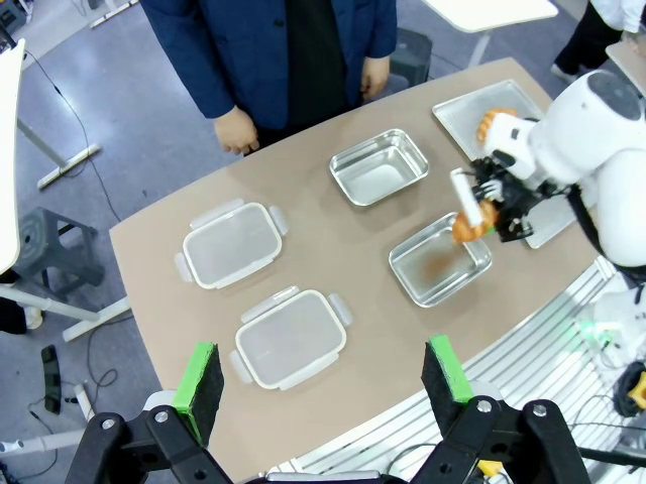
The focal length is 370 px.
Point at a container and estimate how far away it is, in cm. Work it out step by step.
Location: (385, 163)
Endpoints: (340, 187), (417, 147)
Span in pixels = √((417 − 340)² + (187 − 147)²) = 87 px
Real span ≈ 18.3 cm
Distance from the camera = focal length × real span ÷ span in pixels = 370 × 18.3 ÷ 87 = 77.8 cm
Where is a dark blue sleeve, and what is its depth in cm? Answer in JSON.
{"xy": [180, 29], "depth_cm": 53.0}
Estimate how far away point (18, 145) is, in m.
1.892
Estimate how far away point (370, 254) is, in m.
0.712
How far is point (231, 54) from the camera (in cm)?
60.7
